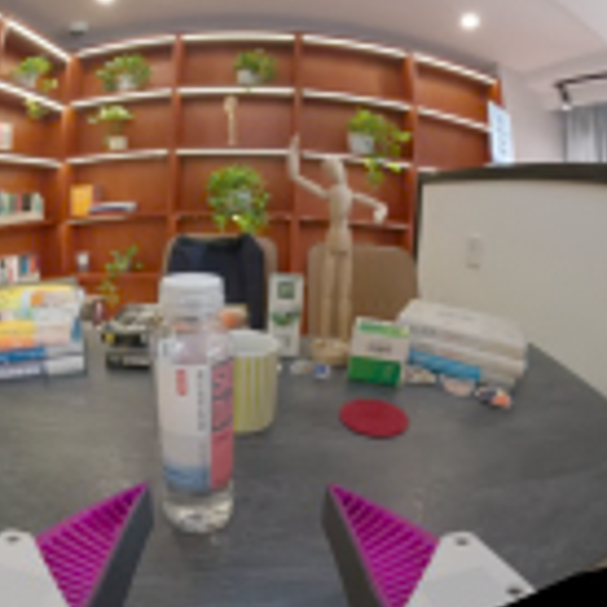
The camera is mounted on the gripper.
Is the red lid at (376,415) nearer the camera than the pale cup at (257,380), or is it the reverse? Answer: The pale cup, I think.
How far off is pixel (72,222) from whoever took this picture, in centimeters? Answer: Depth: 237.1 cm.
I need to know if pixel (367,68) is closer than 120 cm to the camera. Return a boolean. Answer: False
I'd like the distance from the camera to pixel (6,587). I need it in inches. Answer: Maybe 1.9 in.
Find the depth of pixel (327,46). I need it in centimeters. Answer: Roughly 220.2 cm from the viewpoint.
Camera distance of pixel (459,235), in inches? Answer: It's 46.2 in away.
